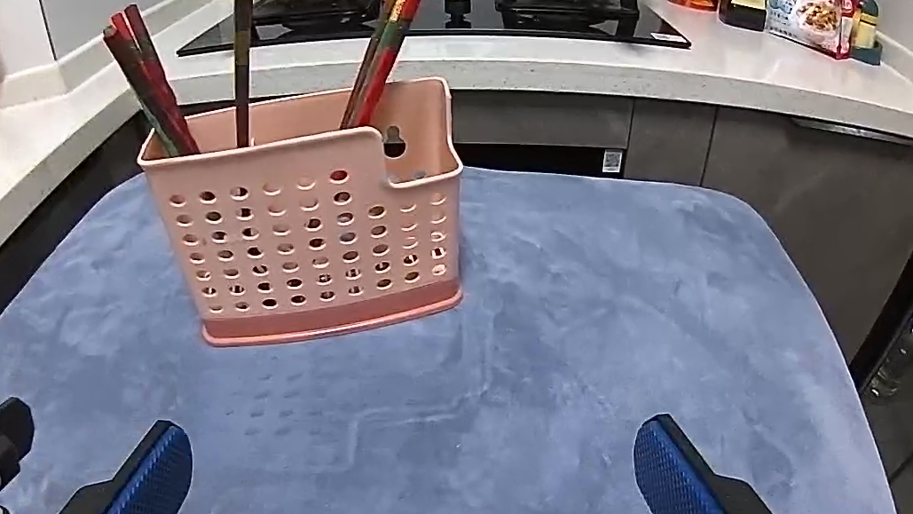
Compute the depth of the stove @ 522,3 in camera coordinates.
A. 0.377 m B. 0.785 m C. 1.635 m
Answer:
B
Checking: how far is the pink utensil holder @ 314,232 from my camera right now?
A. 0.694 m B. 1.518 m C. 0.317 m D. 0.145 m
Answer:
C
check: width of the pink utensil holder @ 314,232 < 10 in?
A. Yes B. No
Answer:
A
